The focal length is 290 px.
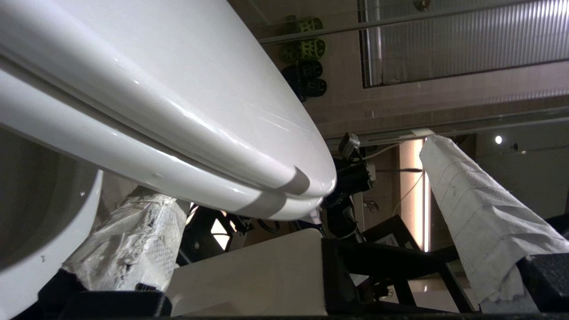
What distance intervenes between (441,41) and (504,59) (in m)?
0.316

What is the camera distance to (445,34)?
4.585 feet

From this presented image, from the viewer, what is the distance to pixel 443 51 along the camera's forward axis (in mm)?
1425

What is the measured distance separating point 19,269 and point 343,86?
1.490m

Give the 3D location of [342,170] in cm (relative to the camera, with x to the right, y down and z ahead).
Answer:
(11.3, 1.4, 56.9)

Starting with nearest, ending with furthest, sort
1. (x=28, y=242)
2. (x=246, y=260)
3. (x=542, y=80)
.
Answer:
(x=28, y=242) → (x=246, y=260) → (x=542, y=80)

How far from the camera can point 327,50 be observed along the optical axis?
4.844 feet

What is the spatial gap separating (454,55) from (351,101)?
1.780ft

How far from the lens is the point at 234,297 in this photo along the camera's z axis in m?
0.325

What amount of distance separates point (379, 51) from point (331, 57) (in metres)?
0.245

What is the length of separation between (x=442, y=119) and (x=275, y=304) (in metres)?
1.063

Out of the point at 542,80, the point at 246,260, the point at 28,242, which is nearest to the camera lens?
the point at 28,242

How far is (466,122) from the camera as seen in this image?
3.558 ft

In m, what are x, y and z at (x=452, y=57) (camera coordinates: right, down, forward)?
(0.835, -0.533, 1.427)

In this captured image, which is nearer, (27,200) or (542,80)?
(27,200)

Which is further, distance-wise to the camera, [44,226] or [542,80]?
[542,80]

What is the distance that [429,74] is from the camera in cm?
146.8

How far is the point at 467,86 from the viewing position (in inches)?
57.54

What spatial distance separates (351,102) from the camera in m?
1.555

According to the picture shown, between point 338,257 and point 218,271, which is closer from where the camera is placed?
point 338,257

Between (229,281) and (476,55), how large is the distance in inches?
63.70

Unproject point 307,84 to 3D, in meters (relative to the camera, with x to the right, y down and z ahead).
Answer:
(0.118, -0.418, 1.515)

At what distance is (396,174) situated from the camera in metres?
1.511
